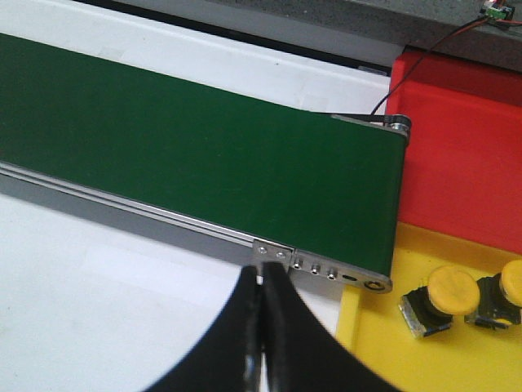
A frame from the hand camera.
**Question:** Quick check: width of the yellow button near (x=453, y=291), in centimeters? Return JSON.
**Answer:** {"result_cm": 3.8}

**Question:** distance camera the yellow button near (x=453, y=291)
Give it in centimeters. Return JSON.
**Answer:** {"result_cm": 30.3}

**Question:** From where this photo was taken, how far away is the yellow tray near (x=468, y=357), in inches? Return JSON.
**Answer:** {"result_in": 13.7}

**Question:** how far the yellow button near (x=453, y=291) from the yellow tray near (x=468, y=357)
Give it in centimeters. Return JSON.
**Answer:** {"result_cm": 8.8}

